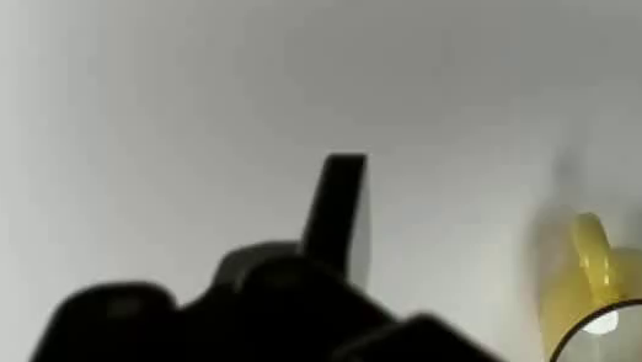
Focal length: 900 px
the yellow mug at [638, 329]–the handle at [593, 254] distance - 10.2 cm
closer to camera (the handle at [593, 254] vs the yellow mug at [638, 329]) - the handle
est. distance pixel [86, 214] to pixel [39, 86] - 7.7 cm
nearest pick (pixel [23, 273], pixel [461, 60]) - pixel [461, 60]
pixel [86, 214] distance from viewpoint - 54.2 cm
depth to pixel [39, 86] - 52.4 cm
